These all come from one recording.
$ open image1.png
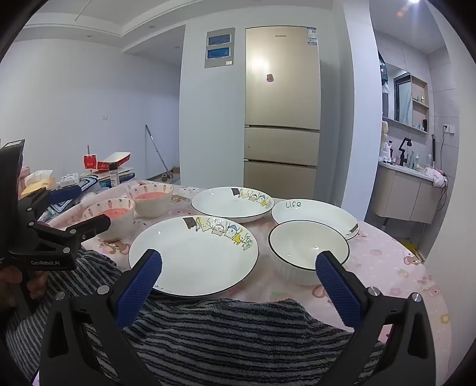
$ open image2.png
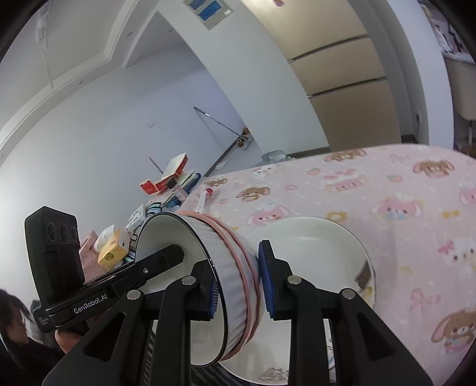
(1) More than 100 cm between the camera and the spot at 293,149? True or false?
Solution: true
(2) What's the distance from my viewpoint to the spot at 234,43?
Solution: 122 cm
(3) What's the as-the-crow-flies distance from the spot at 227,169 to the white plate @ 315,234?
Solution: 263 cm
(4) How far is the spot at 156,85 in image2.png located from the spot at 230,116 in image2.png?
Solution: 158 cm
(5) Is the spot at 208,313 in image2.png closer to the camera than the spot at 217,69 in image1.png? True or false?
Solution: true
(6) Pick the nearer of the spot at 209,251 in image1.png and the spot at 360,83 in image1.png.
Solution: the spot at 209,251 in image1.png
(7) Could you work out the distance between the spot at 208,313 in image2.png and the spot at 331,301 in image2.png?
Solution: 5 cm
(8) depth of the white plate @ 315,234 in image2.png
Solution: 22 cm
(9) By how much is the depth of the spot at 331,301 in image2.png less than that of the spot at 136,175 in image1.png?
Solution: 275 cm
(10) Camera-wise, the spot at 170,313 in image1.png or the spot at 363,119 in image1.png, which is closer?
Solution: the spot at 170,313 in image1.png
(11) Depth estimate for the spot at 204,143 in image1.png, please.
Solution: 191 cm
